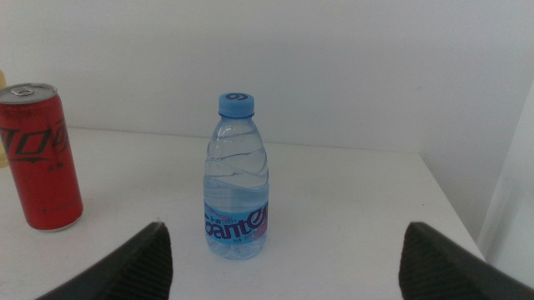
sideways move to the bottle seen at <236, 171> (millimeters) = left by 35
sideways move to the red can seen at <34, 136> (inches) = left by 9
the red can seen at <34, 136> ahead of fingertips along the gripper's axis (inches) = 9
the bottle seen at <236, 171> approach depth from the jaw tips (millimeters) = 208
